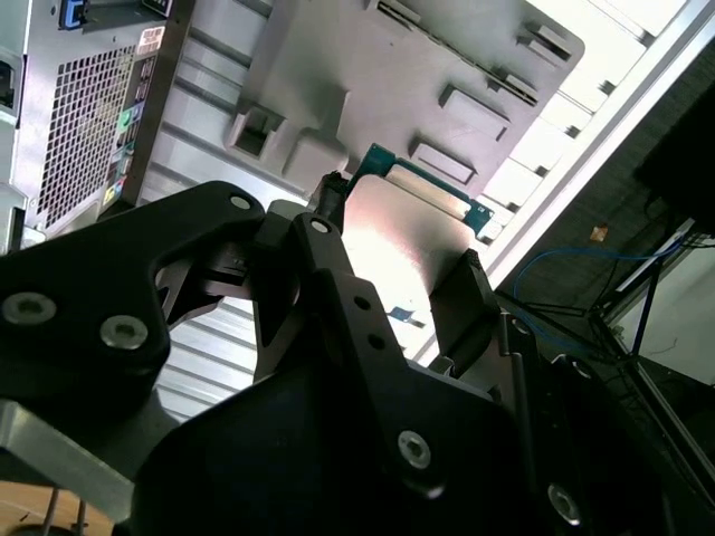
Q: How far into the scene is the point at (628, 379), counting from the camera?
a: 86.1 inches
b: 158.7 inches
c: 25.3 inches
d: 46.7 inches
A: d: 46.7 inches
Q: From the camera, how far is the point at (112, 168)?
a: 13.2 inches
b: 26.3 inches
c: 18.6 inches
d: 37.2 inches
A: a: 13.2 inches
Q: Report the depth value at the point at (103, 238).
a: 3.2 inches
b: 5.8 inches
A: a: 3.2 inches
